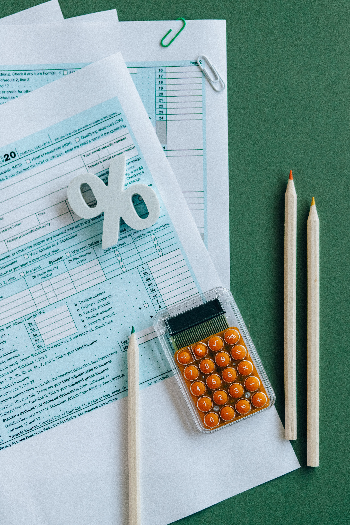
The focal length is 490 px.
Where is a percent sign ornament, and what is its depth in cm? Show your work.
Pixel: (113, 201)
Edges: (69, 185), (158, 217)
Span in the image = sqrt((158 - 69)**2 + (217 - 185)**2) = 95 px
Physical span ~ 5.9 cm
Depth = focal length * physical span / span in the image = 490 * 5.9 / 95 = 30.4 cm
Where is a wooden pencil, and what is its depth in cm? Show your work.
Pixel: (314, 337)
Edges: (311, 465), (314, 199)
Span in the image = sqrt((314 - 311)**2 + (465 - 199)**2) = 266 px
Physical span ~ 16.9 cm
Depth = focal length * physical span / span in the image = 490 * 16.9 / 266 = 31.1 cm
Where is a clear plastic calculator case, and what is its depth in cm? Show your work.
Pixel: (214, 359)
Edges: (188, 299), (240, 420)
Span in the image = sqrt((240 - 188)**2 + (420 - 299)**2) = 132 px
Physical span ~ 8.2 cm
Depth = focal length * physical span / span in the image = 490 * 8.2 / 132 = 30.4 cm
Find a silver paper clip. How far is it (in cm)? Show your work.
Pixel: (216, 76)
Edges: (200, 56), (221, 91)
Span in the image = sqrt((221 - 200)**2 + (91 - 56)**2) = 41 px
Physical span ~ 2.7 cm
Depth = focal length * physical span / span in the image = 490 * 2.7 / 41 = 32.3 cm
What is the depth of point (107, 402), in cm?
31.4
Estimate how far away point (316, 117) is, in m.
0.32
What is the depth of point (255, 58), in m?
0.32
